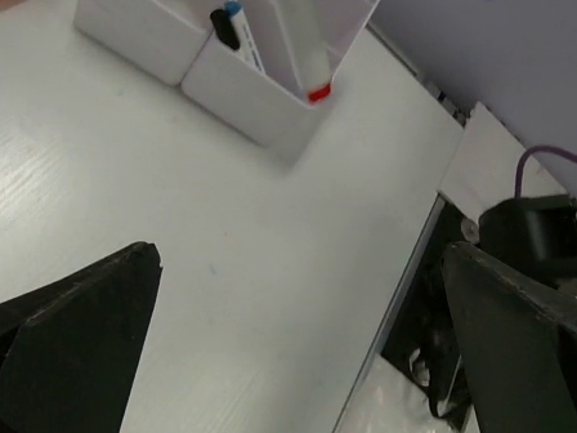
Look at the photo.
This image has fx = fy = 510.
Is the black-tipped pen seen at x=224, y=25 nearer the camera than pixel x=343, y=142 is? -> yes
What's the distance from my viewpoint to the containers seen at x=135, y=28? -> approx. 36.5 centimetres
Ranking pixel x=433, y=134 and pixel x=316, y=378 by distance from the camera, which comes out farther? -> pixel x=433, y=134
